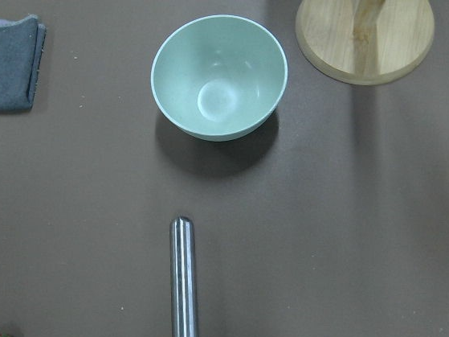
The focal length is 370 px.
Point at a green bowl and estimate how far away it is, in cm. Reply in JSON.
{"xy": [219, 72], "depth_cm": 41.3}
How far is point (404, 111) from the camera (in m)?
0.391
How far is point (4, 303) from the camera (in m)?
0.382
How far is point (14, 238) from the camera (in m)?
0.400
